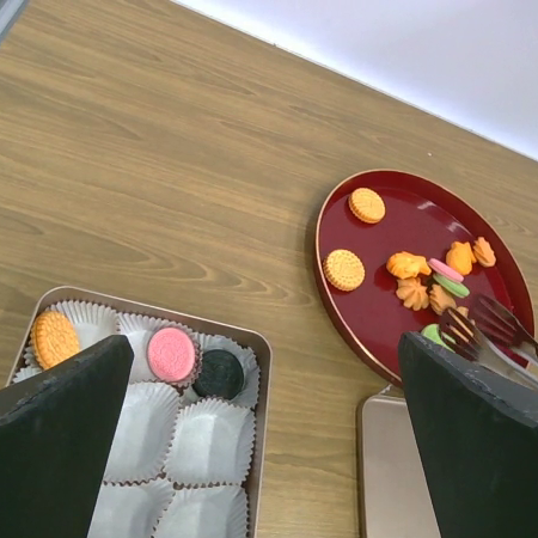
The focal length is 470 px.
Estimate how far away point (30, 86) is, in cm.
46.9
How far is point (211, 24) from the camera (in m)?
0.629
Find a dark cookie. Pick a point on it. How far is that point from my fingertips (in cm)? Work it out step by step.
Where the fingertips would meet: pixel (262, 346), depth ≈ 14.9 cm
Dark cookie: pixel (219, 374), depth ≈ 37.9 cm
Forward = object depth − fingertip depth = 37.9 − 14.9 = 23.0 cm
Right of the fingertips ≈ -3.8 cm
Down from the fingertips ≈ 5.0 cm
Total distance = √(forward² + right² + down²) = √(23.0² + (-3.8)² + 5.0²) = 23.8 cm
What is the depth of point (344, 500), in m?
0.394
